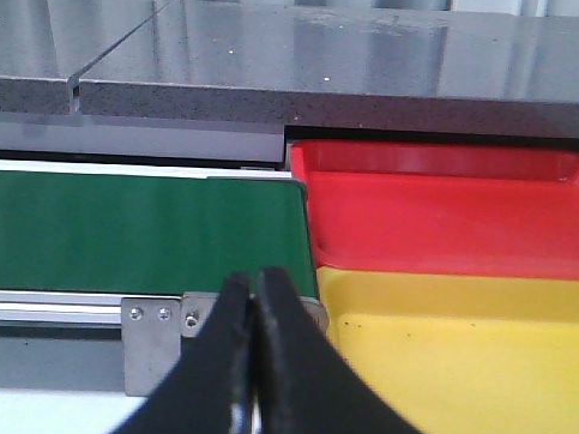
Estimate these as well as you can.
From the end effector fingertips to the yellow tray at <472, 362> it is 31.3 cm.
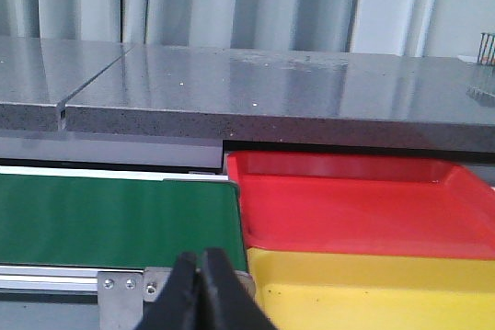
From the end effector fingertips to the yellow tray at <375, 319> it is 32.1 cm.
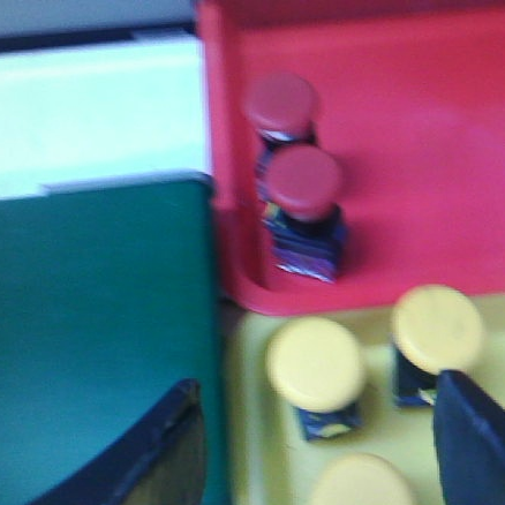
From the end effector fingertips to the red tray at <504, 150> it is 29.9 cm.
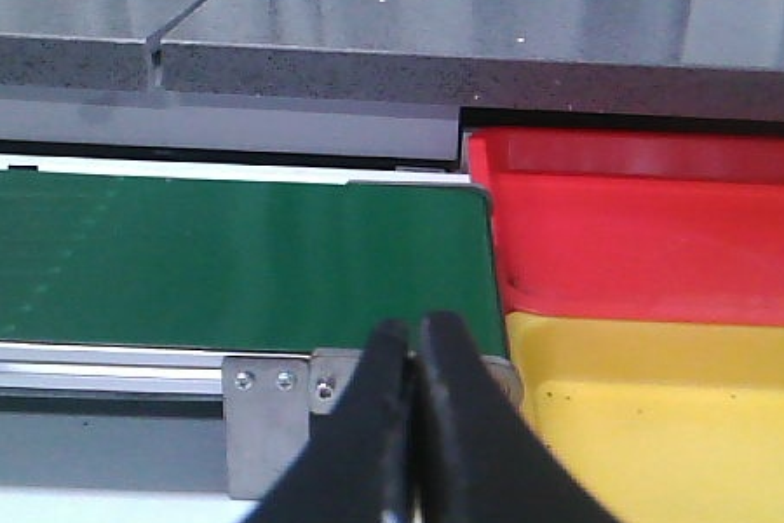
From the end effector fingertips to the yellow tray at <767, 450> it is 32.3 cm.
